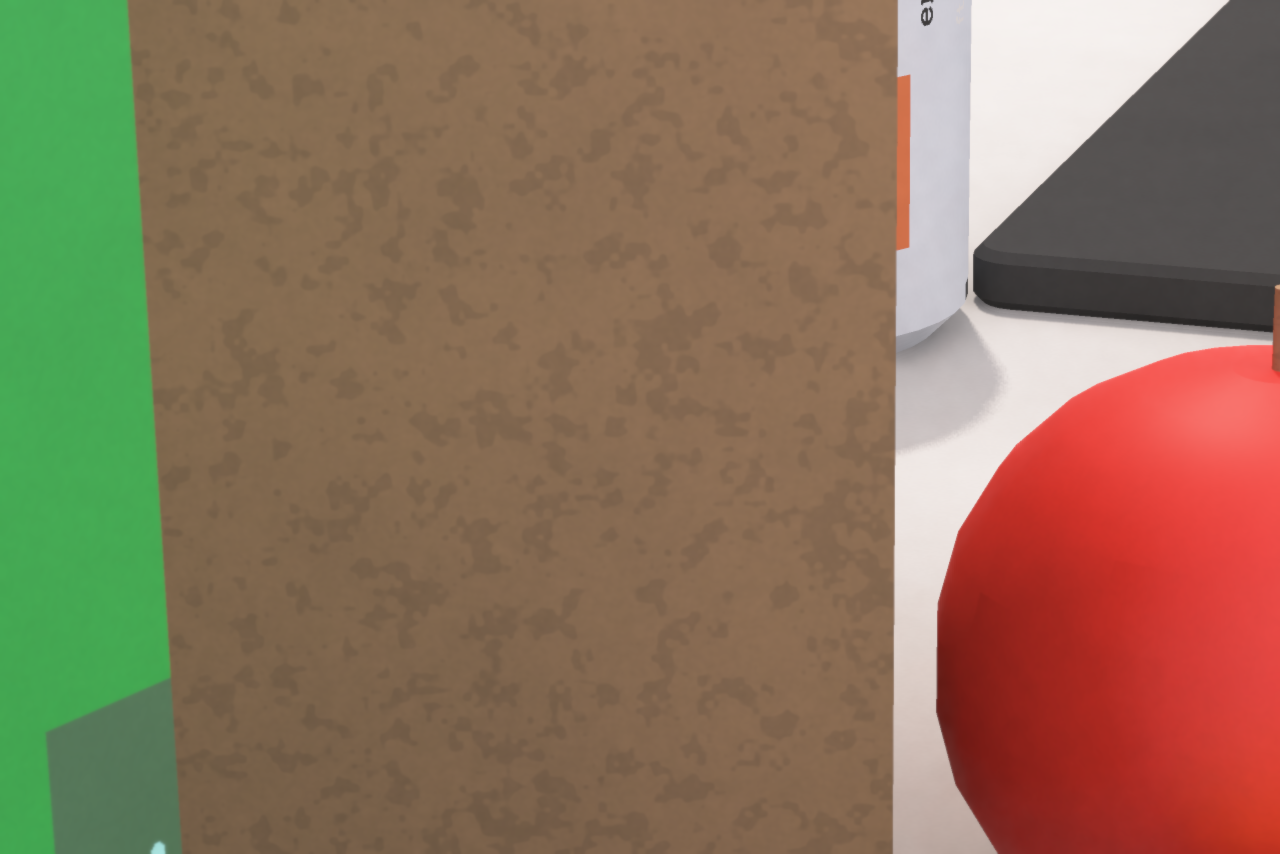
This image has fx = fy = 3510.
The surface at <405, 655> is how far from the camera? (Unit: inches) -> 14.2 in.
Say the depth of the surface at <176, 74>. (Unit: inches) -> 13.4 in.
What's the straight distance from the surface at <1143, 248> over to the surface at <405, 655>? (Unit: inches) -> 14.8 in.
How much distance lies between the surface at <1004, 475> and the surface at <176, 74>, point to point? (Unit: inches) -> 5.2 in.
Tell me the distance from the viewpoint to the surface at <1143, 248>. (Unit: inches) -> 27.9 in.
Between the surface at <1004, 475> and the surface at <818, 140>, which is at greater depth? -> The surface at <1004, 475>.
Depth of the surface at <560, 306> from the viewer? (Unit: inches) -> 13.7 in.
Need depth of the surface at <323, 782> from the camera. (Unit: inches) -> 14.3 in.
